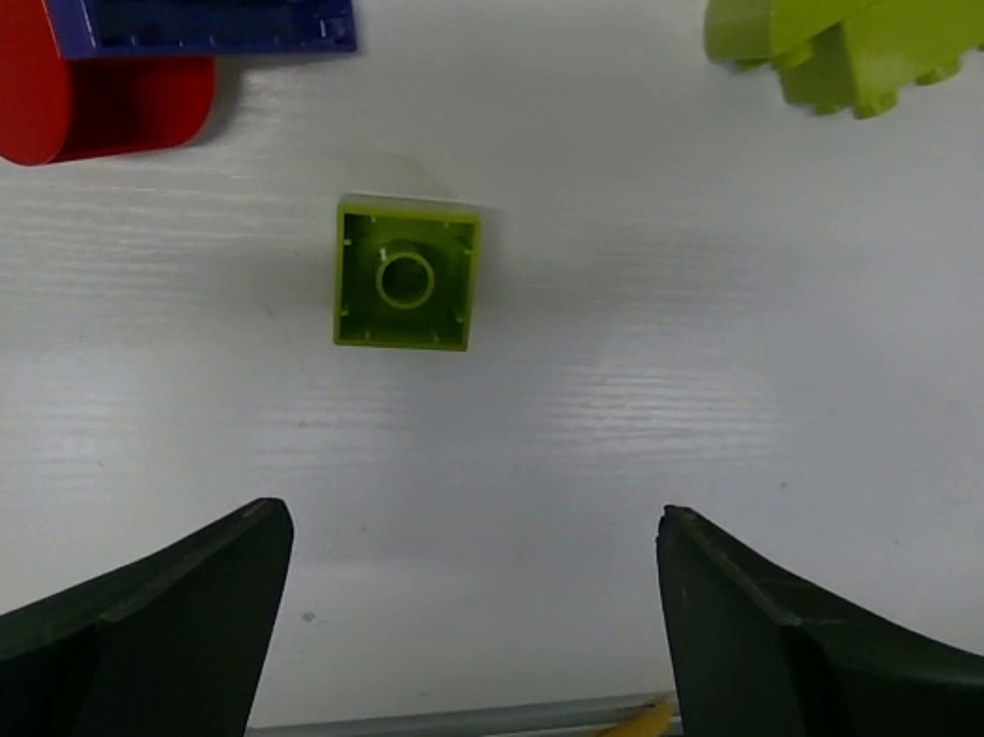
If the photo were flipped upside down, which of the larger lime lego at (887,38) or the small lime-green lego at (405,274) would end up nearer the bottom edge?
The larger lime lego.
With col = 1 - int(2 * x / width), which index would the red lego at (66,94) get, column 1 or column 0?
Column 1.
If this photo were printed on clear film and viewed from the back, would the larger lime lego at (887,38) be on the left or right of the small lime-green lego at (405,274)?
Left.
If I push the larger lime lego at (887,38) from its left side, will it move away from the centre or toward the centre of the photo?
Away from the centre.
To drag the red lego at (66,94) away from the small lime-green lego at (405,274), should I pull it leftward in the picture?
Yes.
